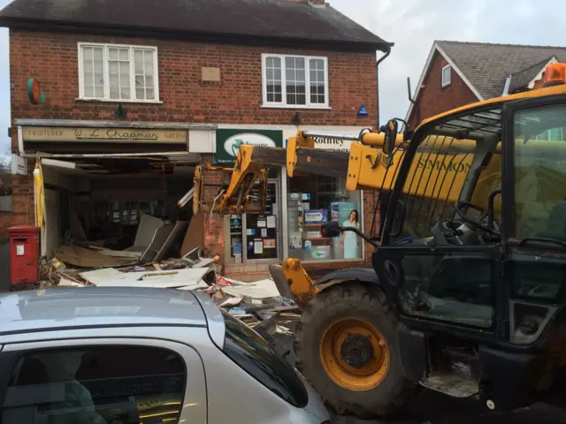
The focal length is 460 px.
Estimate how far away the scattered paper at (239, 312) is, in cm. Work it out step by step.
Opposite edges: (228, 311), (251, 315)
Real span ≈ 35.9 cm
Span in pixels = √((251 − 228)² + (315 − 311)²) = 23 px
Distance = focal length × real span ÷ span in pixels = 460 × 35.9 ÷ 23 = 718.0 cm
